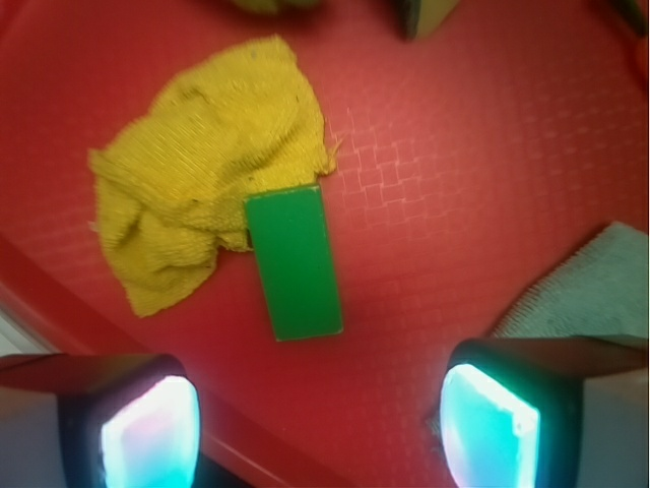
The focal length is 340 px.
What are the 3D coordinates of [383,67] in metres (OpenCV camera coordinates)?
(0.033, -0.079, 0.144)

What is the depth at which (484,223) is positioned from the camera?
14.6 cm

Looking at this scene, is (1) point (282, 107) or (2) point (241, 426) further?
(2) point (241, 426)

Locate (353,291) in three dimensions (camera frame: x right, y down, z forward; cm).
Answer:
(2.0, 1.9, 15.3)

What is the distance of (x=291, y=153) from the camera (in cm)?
14.2

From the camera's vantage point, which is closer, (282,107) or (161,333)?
(282,107)

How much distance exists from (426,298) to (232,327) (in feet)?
0.298

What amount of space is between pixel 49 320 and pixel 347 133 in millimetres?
162

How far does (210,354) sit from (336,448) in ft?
0.254

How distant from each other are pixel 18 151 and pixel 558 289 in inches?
10.42

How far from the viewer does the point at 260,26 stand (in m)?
0.145

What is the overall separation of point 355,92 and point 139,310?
0.465 feet

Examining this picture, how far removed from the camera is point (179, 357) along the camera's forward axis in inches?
6.38

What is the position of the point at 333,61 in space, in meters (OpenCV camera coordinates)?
(0.011, -0.082, 0.145)

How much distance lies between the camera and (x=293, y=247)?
13.0 centimetres

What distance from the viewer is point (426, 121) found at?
0.474 ft

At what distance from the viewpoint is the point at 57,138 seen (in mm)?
156

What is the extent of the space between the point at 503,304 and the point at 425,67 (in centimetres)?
11.1

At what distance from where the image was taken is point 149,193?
11.7 centimetres

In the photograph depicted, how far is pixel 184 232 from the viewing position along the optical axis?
4.94 inches
